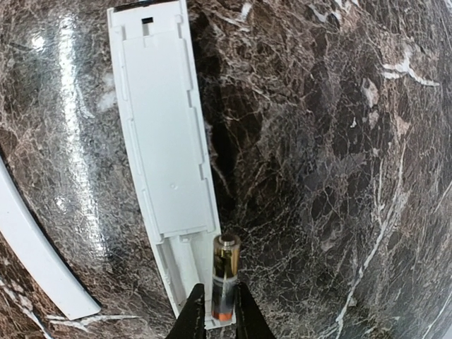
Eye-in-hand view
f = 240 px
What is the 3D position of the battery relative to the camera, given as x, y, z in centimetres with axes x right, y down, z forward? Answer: (0.3, 2.5, 7.9)
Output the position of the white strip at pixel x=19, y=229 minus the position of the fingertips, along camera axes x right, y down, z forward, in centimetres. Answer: (-10.8, -2.0, 0.3)
